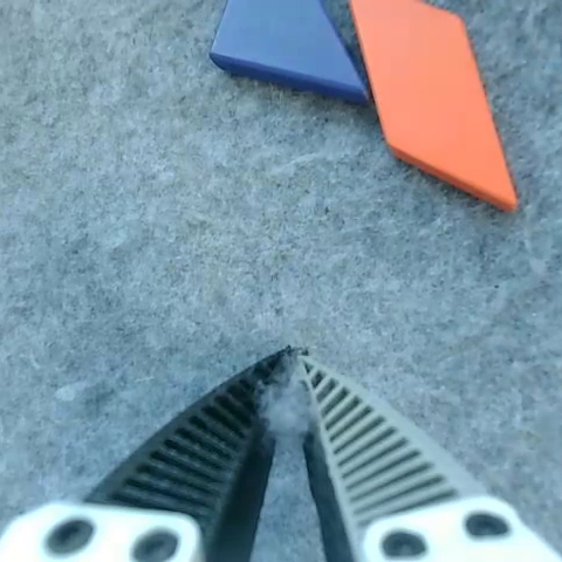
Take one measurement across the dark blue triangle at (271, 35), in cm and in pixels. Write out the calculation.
True size ≈ 3.8 cm
Opposite edges: (219, 23), (353, 55)
Apparent size = √((353 - 219)² + (55 - 23)²) = 138 px
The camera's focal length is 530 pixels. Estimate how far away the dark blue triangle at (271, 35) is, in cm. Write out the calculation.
Distance = focal length × true size / apparent size = 530 × 3.8 / 138 = 14.6 cm
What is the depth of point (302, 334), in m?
0.141
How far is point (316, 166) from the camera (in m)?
0.144
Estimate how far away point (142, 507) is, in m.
0.080
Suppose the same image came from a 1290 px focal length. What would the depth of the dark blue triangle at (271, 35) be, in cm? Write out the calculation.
Distance = focal length × true size / apparent size = 1290 × 3.8 / 138 = 35.5 cm
